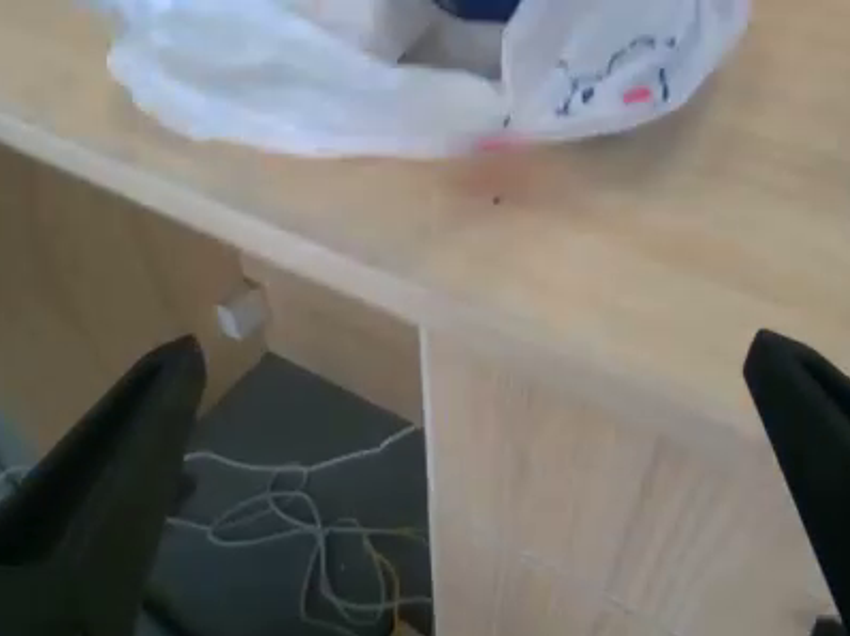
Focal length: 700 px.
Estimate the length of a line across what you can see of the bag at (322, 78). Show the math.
Real size ≈ 24.0 cm
Edges: (116, 78), (705, 78)
Size in the image = 705 − 116 = 589 px
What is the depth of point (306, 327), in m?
1.30
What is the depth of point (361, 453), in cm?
127.9
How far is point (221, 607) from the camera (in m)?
1.18
